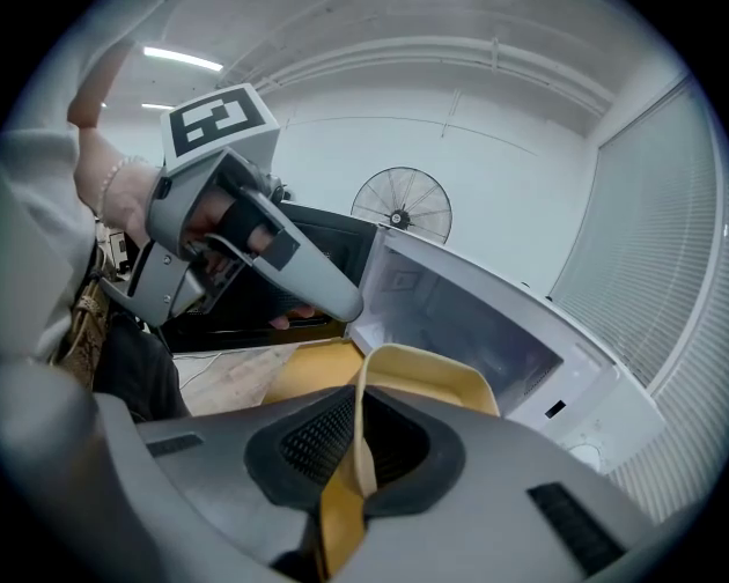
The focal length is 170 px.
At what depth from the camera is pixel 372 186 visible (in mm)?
1722

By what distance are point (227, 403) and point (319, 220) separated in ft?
3.69

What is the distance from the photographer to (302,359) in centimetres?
29.9

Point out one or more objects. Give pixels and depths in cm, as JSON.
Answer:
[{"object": "container", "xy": [439, 377], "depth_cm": 14.9}]

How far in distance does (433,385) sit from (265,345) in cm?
26.8

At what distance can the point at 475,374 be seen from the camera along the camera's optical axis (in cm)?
14.7

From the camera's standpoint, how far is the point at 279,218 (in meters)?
0.09

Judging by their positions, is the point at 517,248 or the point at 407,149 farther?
the point at 407,149

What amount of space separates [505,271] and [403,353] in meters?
1.62

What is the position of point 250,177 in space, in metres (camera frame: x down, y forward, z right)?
(-0.071, 0.086, -0.071)

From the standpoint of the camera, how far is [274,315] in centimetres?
13.7

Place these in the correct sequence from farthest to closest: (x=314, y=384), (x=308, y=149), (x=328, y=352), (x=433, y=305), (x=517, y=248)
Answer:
(x=308, y=149)
(x=517, y=248)
(x=433, y=305)
(x=328, y=352)
(x=314, y=384)

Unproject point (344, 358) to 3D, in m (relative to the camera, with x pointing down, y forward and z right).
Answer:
(0.132, 0.331, -0.040)

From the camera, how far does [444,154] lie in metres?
1.32

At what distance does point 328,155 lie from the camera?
1893 mm

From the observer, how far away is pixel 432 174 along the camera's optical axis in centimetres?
142.9

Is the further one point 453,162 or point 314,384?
point 453,162

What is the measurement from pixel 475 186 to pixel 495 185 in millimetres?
186
